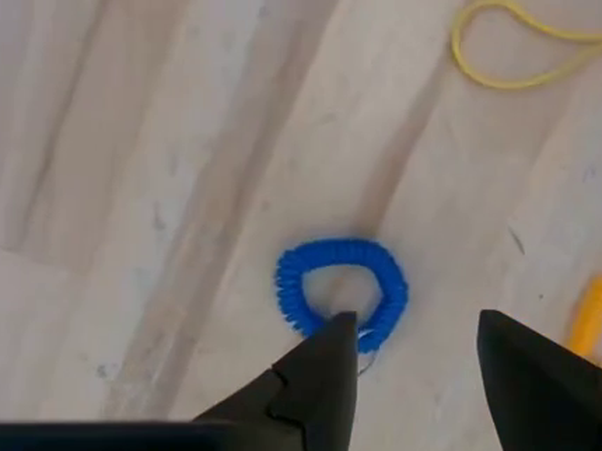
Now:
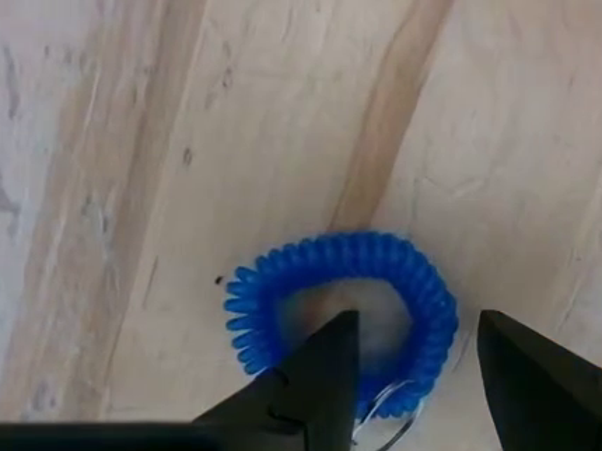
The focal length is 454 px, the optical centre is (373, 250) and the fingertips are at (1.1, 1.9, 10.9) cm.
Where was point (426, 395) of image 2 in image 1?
[385, 340]
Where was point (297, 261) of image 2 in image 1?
[322, 252]
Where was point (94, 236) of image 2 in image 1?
[206, 245]
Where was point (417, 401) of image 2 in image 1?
[380, 343]
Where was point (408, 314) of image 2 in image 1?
[381, 292]
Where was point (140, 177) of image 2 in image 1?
[237, 215]
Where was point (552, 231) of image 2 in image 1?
[474, 259]
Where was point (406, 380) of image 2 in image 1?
[374, 329]
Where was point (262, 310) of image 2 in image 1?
[296, 277]
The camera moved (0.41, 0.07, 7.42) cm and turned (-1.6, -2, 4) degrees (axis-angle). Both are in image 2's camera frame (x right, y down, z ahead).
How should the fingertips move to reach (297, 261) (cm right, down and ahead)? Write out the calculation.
In image 1: (322, 252)
Lens distortion: small
With the camera's turn undone = (322, 252) rotated by (1.6, 2, -4) degrees = (338, 242)
Shift in x = 338 - 297 = 41 px
Pixels from centre = 338 - 373 = -35 px
Depth = (focal length * move right - pixels from centre * move ahead) / shift = (454 * 0.41 - (-35) * 7.42) / 41 = (186.14 - (-259.7)) / 41 = 445.84 / 41 = 10.9 cm
Right of the camera = (x - centre x) * depth / focal length = (297 - 373) * 10.9 / 454 = -1.8 cm
Down from the camera = (y - centre y) * depth / focal length = (261 - 250) * 10.9 / 454 = 0.3 cm
Offset = (right, down, depth) - fingertips = (-1.8, 0.3, 10.9) - (1.1, 1.9, 10.9) = (-2.9, -1.6, 0.0) cm
Between the fingers? maybe
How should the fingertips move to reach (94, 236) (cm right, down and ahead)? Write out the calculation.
In image 1: (206, 245)
Lens distortion: small
With the camera's turn undone = (206, 245) rotated by (1.6, 2, -4) degrees = (223, 243)
Shift in x = 223 - 94 = 129 px
Pixels from centre = 223 - 373 = -150 px
Depth = (focal length * move right - pixels from centre * move ahead) / shift = (454 * 0.41 - (-150) * 7.42) / 129 = (186.14 - (-1113)) / 129 = 1299.14 / 129 = 10.1 cm
Right of the camera = (x - centre x) * depth / focal length = (94 - 373) * 10.1 / 454 = -6.2 cm
Down from the camera = (y - centre y) * depth / focal length = (236 - 250) * 10.1 / 454 = -0.3 cm
Offset = (right, down, depth) - fingertips = (-6.2, -0.3, 10.1) - (1.1, 1.9, 10.9) = (-7.3, -2.2, -0.8) cm
Between the fingers? no
